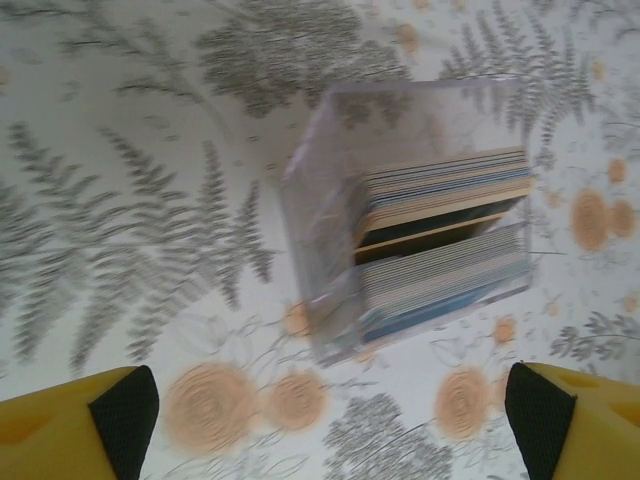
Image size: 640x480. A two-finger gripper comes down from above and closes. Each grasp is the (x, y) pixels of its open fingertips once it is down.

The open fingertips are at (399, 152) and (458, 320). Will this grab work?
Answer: Yes

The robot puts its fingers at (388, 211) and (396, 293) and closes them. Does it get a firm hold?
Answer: No

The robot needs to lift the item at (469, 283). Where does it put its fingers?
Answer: [[399, 155], [416, 342]]

